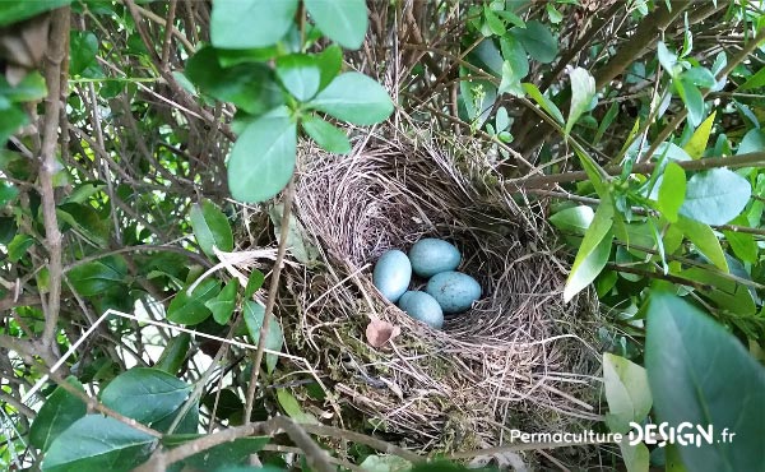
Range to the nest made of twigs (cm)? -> 56.0 cm.
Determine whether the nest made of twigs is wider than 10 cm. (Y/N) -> Y.
